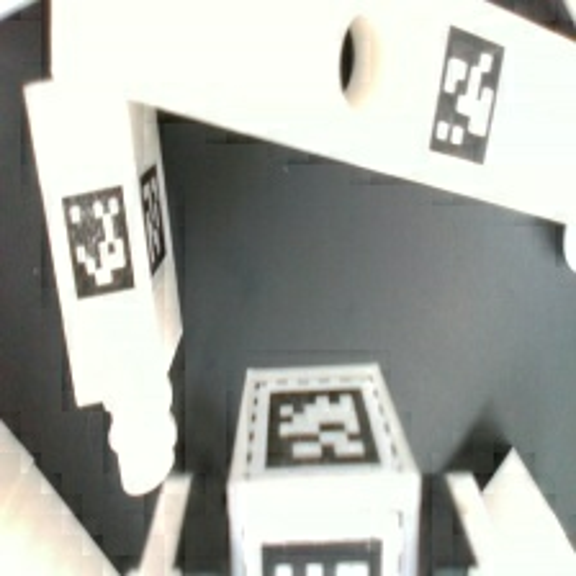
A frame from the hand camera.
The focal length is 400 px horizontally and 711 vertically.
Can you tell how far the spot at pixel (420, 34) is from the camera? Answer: 10.8 centimetres, roughly.
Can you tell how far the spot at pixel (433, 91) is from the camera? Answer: 11.2 centimetres, roughly.
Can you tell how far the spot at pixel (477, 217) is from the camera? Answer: 16.4 centimetres, roughly.
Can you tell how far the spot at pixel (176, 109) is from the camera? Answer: 9.8 centimetres, roughly.
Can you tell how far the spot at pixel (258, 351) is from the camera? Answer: 17.1 centimetres, roughly.
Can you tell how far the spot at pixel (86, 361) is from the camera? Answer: 13.7 centimetres, roughly.
